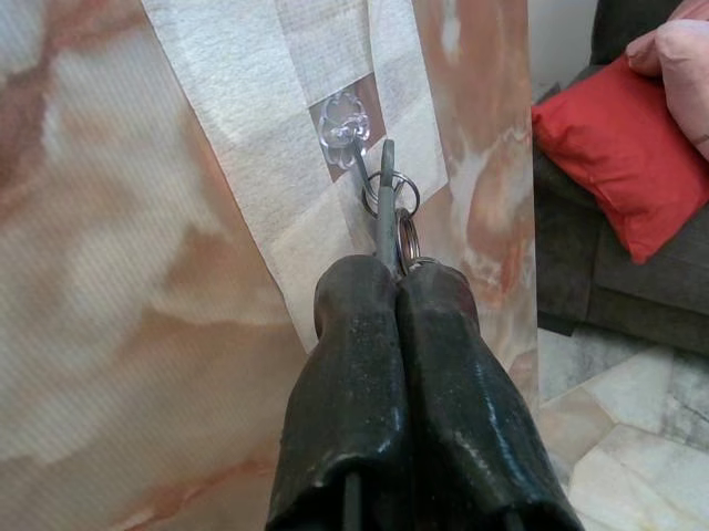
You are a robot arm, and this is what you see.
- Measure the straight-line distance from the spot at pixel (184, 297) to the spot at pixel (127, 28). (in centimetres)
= 6.2
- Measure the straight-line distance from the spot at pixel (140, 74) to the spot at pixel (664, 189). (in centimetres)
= 90.5
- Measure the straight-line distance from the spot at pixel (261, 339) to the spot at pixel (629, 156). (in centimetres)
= 85.2
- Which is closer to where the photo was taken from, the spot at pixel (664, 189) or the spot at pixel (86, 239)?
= spot at pixel (86, 239)
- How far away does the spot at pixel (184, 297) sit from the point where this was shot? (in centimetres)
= 11.4
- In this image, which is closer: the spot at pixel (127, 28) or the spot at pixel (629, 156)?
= spot at pixel (127, 28)
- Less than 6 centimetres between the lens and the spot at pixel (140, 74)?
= no
